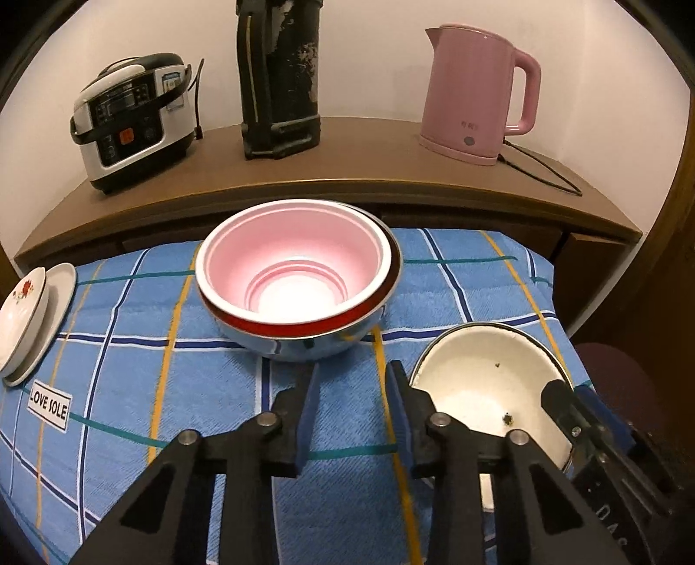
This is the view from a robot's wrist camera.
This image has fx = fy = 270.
please estimate depth for the pink bowl
Answer 'can't see it' if you can't see it. -> 202 millimeters
what is distance of the spot at x=385, y=341 to the camera -> 185 millimeters
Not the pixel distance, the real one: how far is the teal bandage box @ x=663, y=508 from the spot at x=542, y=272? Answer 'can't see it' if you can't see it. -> can't see it
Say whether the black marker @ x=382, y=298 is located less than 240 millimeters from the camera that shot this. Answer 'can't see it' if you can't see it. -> can't see it
